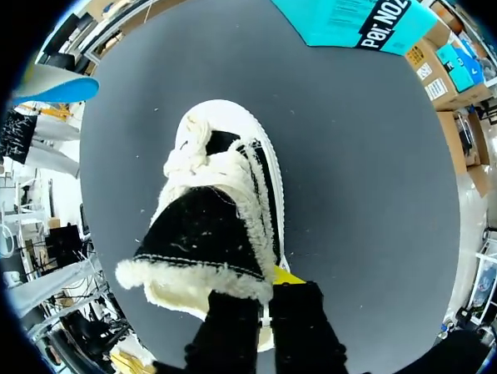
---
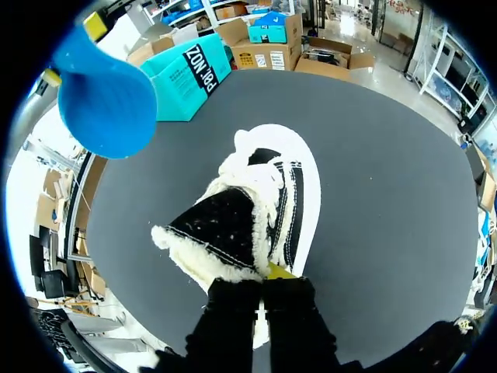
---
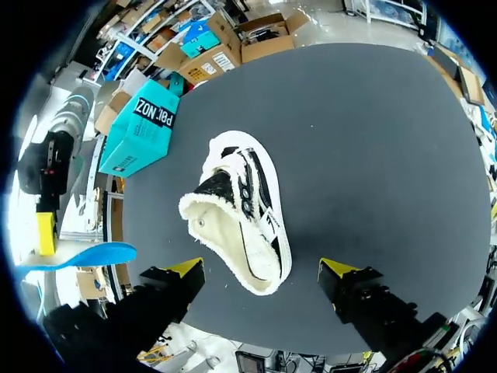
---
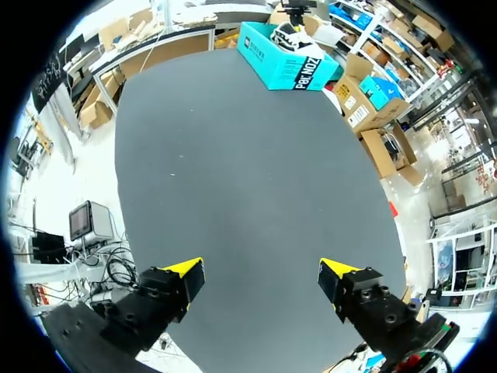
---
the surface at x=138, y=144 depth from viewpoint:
0.301 meters
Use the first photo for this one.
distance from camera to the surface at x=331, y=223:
0.174 meters
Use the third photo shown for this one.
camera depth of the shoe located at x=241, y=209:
0.163 meters
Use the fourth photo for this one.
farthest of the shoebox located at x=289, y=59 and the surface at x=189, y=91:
the surface at x=189, y=91
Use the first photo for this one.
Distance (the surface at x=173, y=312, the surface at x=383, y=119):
0.403 meters
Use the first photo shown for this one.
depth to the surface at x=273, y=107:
0.188 meters
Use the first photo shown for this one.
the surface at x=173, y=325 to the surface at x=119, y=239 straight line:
0.158 meters
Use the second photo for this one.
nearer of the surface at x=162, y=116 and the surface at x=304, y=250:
the surface at x=304, y=250
